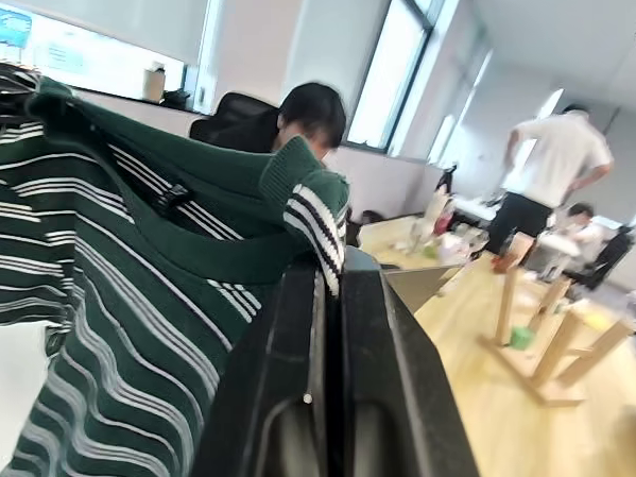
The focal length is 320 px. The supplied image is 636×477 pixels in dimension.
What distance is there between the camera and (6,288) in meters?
0.205

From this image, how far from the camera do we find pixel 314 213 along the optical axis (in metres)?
0.082

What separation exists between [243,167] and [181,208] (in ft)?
0.158

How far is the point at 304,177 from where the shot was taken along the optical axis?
9.2 centimetres

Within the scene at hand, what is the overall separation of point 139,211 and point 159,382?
88mm

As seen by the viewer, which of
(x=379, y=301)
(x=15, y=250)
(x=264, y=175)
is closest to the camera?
(x=379, y=301)

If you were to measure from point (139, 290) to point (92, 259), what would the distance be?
4.3 cm

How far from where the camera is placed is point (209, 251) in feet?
0.432

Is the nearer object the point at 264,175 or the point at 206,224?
the point at 264,175

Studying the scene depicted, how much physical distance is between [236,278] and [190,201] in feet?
0.133

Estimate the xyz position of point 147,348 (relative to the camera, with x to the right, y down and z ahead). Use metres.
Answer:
(-0.087, 0.056, 0.164)

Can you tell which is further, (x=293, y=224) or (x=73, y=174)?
(x=73, y=174)

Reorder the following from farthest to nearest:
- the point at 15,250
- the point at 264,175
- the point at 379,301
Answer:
the point at 15,250 → the point at 264,175 → the point at 379,301

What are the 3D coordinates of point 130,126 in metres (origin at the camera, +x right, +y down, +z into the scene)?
(-0.086, -0.051, 0.151)

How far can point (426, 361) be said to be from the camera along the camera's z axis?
0.198ft

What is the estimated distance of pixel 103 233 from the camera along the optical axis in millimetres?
173

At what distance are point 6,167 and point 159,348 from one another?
5.46 inches

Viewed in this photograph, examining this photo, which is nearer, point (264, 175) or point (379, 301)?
point (379, 301)

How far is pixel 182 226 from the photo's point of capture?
14.4 centimetres

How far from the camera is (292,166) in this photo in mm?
94

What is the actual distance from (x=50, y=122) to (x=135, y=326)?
0.119 m

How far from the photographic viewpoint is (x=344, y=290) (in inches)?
2.76

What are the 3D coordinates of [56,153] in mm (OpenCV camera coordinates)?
(-144, -47, 182)
